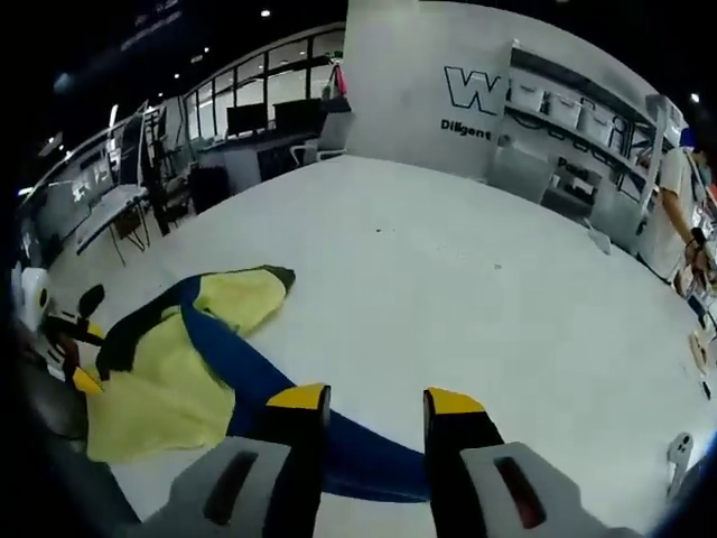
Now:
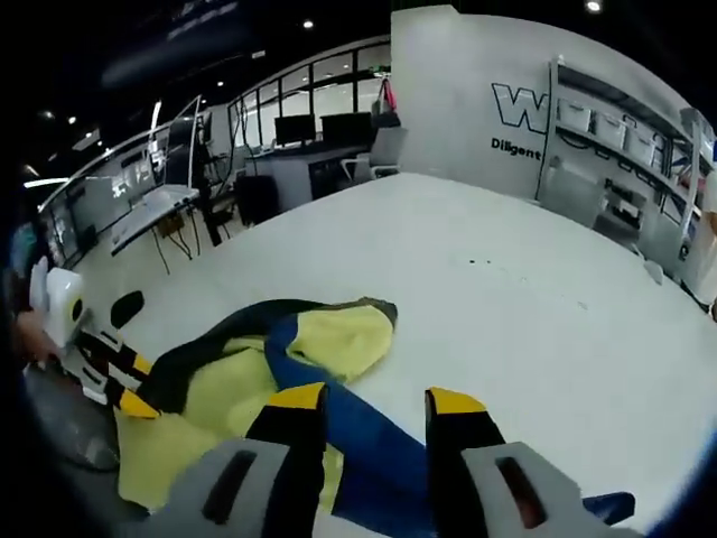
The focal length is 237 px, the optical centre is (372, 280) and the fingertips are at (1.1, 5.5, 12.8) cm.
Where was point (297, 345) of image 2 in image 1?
[204, 302]
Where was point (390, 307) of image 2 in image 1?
[286, 272]
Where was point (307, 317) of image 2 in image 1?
[210, 279]
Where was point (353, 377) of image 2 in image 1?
[247, 327]
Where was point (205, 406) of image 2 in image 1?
[146, 362]
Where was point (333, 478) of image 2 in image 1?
[226, 412]
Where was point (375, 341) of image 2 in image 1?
[267, 298]
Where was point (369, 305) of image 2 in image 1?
[263, 269]
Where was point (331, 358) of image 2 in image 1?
[229, 312]
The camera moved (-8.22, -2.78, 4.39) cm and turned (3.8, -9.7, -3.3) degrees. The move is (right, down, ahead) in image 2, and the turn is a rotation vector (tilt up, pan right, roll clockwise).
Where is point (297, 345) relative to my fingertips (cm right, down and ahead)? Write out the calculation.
Same point in image 1: (204, 302)
Lens distortion: too large to triangulate
Estimated depth ≈ 18.8 cm
Right of the camera ≈ -6.3 cm
Down from the camera ≈ 5.5 cm
From the fingertips = (right, down, depth) − fingertips = (-6.3, 5.5, 18.8) − (1.1, 5.5, 12.8) = (-7.4, 0.0, 6.0) cm
Between the fingers? no
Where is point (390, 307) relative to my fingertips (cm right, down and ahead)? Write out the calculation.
Same point in image 1: (286, 272)
Lens distortion: small
Corrected for the turn = (286, 272) rotated by (-3.8, 9.7, 3.3) degrees = (329, 284)
Disparity in x = 329 − 390 = -61 px
Pixels from centre = 329 − 372 = -43 px
Depth = (focal length × move right − pixels from centre × move ahead) / disparity = (237 × (-8.22) − (-43) × 4.39) / (-61) = (-1948.14 − (-188.77)) / (-61) = -1759.37 / (-61) = 28.8 cm
Right of the camera = (x − centre x) × depth / focal length = (390 − 372) × 28.8 / 237 = 2.2 cm
Down from the camera = (y − centre y) × depth / focal length = (307 − 280) × 28.8 / 237 = 3.3 cm
From the fingertips = (right, down, depth) − fingertips = (2.2, 3.3, 28.8) − (1.1, 5.5, 12.8) = (1.1, -2.2, 16.0) cm
Between the fingers? no
